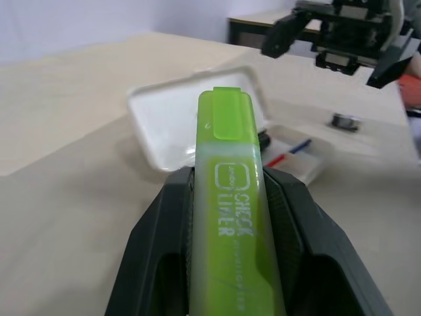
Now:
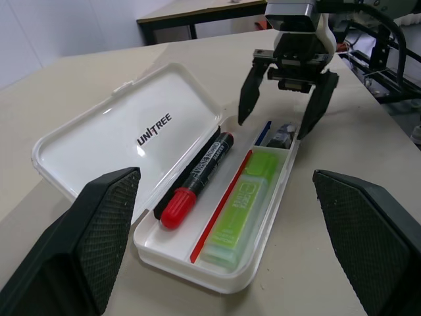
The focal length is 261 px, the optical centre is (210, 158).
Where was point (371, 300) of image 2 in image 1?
on the gripper
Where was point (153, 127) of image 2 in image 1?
hidden
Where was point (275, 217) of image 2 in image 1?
hidden
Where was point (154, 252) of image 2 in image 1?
hidden
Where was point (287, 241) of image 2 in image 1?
hidden
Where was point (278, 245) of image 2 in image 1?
hidden
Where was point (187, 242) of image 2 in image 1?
hidden
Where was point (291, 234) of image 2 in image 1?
hidden
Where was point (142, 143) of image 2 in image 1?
hidden
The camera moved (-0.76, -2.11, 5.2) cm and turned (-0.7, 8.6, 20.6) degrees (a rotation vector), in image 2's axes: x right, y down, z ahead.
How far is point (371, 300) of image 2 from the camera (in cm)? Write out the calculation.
Match in image 1: it moves with the camera, so can't triangulate
Depth by eye ≈ 6.7 cm
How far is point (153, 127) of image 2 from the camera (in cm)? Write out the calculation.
Match in image 1: hidden, so can't triangulate
Depth by eye ≈ 24.6 cm
